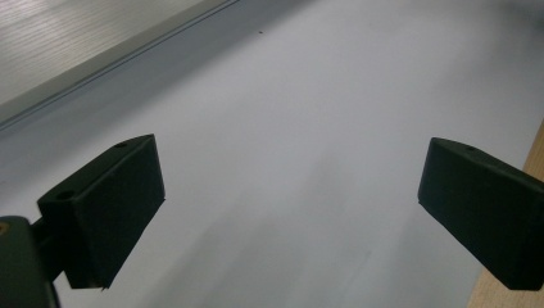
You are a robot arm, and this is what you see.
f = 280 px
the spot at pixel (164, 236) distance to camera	13 cm
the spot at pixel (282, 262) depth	13 cm
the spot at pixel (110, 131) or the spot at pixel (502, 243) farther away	the spot at pixel (110, 131)
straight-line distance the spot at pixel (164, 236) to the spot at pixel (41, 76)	12 cm
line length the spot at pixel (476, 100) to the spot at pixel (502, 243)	17 cm
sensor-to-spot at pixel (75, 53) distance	17 cm
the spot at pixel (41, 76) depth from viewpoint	16 cm
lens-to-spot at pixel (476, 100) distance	20 cm
